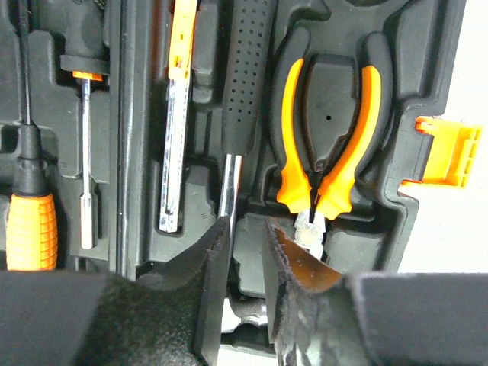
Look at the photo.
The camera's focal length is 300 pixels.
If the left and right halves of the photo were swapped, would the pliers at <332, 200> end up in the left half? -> yes
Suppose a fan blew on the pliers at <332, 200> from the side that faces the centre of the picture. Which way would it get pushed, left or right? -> right
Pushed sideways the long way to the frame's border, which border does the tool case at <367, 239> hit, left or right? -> left
